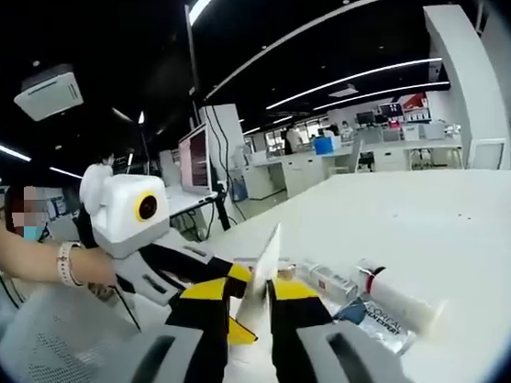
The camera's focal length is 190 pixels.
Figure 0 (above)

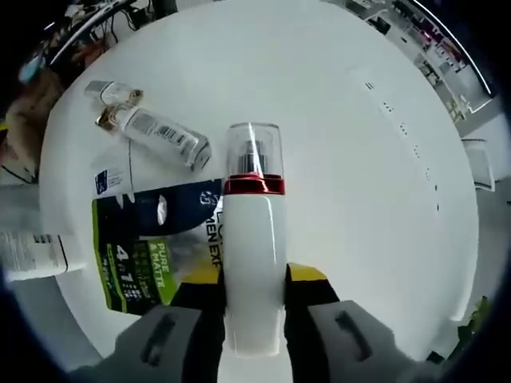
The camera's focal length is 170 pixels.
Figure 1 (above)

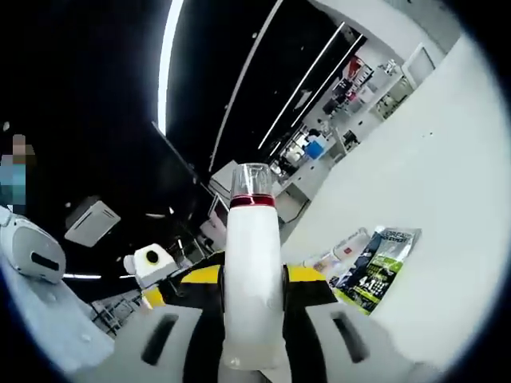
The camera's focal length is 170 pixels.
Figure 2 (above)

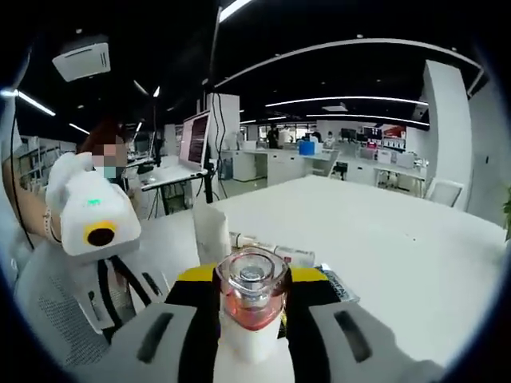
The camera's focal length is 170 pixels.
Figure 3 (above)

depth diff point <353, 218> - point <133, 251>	37.1 centimetres.
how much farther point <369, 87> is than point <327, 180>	179.5 centimetres.
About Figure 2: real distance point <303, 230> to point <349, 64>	592.6 centimetres.
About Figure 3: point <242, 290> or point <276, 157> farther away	Point <276, 157>.
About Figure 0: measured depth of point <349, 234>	41.3 centimetres.
